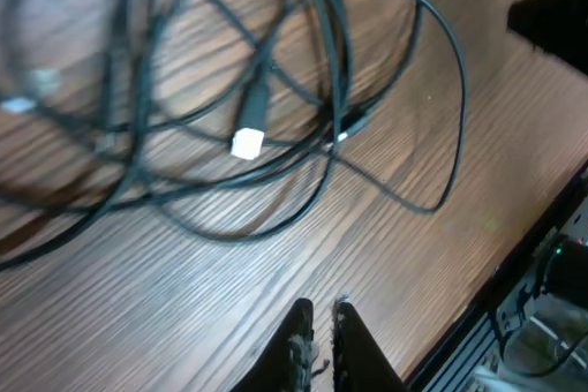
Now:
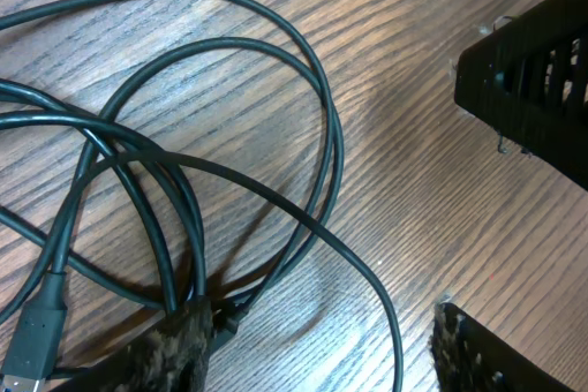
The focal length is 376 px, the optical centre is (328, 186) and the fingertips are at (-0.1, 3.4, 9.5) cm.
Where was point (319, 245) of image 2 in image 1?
[401, 79]
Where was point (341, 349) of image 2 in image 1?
[401, 156]
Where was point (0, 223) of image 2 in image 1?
[228, 24]
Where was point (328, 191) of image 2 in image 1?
[410, 41]
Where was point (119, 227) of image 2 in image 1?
[296, 41]
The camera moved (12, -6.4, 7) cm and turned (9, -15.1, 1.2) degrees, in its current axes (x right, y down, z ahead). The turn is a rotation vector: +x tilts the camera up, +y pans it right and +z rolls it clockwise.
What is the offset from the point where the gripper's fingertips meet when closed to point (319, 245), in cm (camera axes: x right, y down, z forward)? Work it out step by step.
In image 1: (401, 79)
Lens distortion: small
Without the rotation = (401, 79) rotated by (-9, 15.1, -1.2) degrees = (506, 132)
Shift in x = 506 − 319 = 187 px
Pixels from centre = 506 − 328 = 178 px
Depth = (focal length × move right − pixels from centre × move ahead) / shift = (376 × 12 − 178 × 7) / 187 = (4512 − 1246) / 187 = 3266 / 187 = 17.5 cm
Right of the camera = (x − centre x) × depth / focal length = (319 − 328) × 17.5 / 376 = -0.4 cm
Down from the camera = (y − centre y) × depth / focal length = (245 − 186) × 17.5 / 376 = 2.7 cm
From the fingertips = (right, down, depth) − fingertips = (-0.4, 2.7, 17.5) − (-0.1, 3.4, 9.5) = (-0.3, -0.7, 8.0) cm
Would closing now pinch that exact spot? no
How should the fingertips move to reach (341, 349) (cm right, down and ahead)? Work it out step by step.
In image 1: (401, 156)
Lens distortion: small
Without the rotation = (401, 156) rotated by (-9, 15.1, -1.2) degrees = (512, 213)
Shift in x = 512 − 341 = 171 px
Pixels from centre = 512 − 328 = 184 px
Depth = (focal length × move right − pixels from centre × move ahead) / shift = (376 × 12 − 184 × 7) / 171 = (4512 − 1288) / 171 = 3224 / 171 = 18.9 cm
Right of the camera = (x − centre x) × depth / focal length = (341 − 328) × 18.9 / 376 = 0.7 cm
Down from the camera = (y − centre y) × depth / focal length = (349 − 186) × 18.9 / 376 = 8.2 cm
From the fingertips = (right, down, depth) − fingertips = (0.7, 8.2, 18.9) − (-0.1, 3.4, 9.5) = (0.8, 4.8, 9.4) cm
Would closing now pinch that exact spot? no
